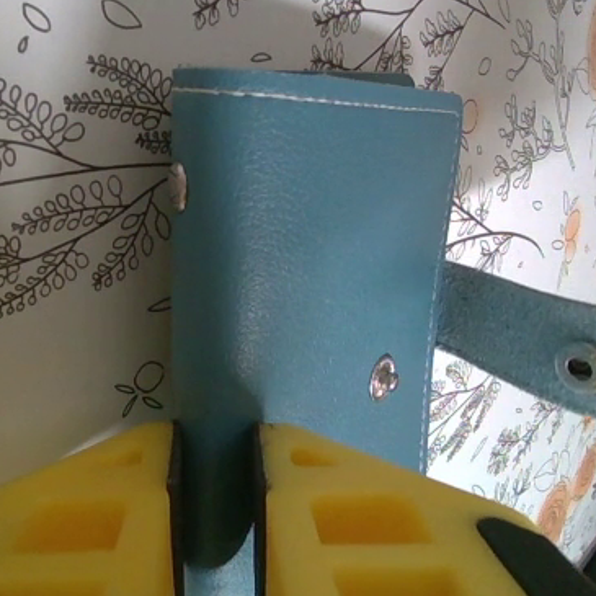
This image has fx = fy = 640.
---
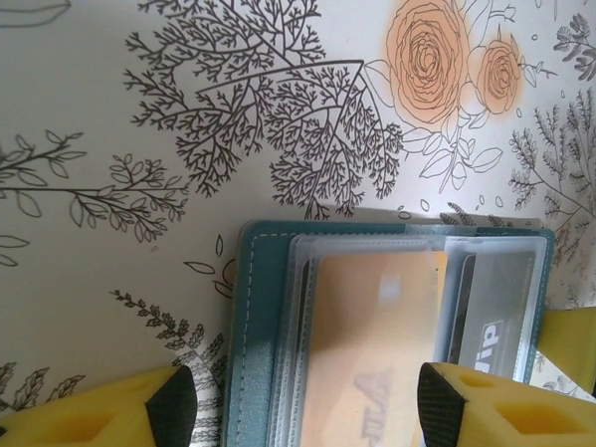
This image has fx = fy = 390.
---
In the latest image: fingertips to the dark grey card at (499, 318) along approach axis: 5.5 centimeters.
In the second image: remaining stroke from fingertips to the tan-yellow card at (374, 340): 1.9 centimeters.
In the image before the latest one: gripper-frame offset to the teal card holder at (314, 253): Right by 1.4 centimeters, up by 2.7 centimeters and forward by 1.2 centimeters.
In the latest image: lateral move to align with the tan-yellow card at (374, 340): Right by 2.0 centimeters.
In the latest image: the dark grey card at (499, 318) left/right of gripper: Right.
